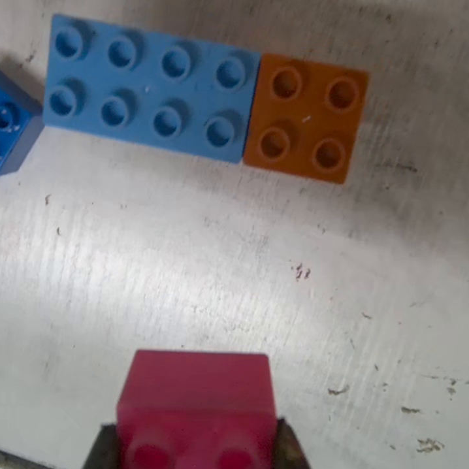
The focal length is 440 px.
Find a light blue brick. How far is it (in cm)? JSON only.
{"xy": [162, 90], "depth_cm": 13.3}
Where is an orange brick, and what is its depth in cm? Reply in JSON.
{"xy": [310, 95], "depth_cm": 12.9}
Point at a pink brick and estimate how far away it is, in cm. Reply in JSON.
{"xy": [196, 417], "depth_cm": 8.9}
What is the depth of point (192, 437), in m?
0.090
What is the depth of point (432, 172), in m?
0.187
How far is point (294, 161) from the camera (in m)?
0.132
